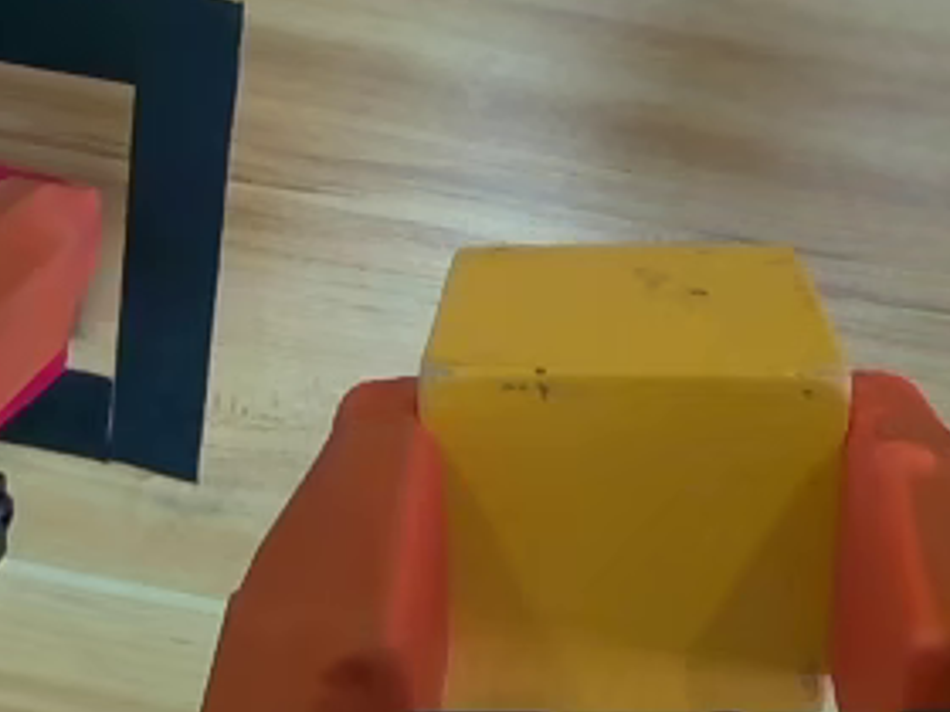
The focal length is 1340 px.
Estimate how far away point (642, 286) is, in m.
0.151
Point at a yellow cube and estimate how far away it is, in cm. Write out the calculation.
Location: (632, 408)
Edges: (449, 479), (836, 479)
Size in the image = 836 - 449 = 387 px
True size: about 4.0 cm
Distance = focal length * true size / size in the image = 1340 * 4.0 / 387 = 13.9 cm
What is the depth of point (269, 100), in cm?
25.9
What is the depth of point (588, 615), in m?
0.143
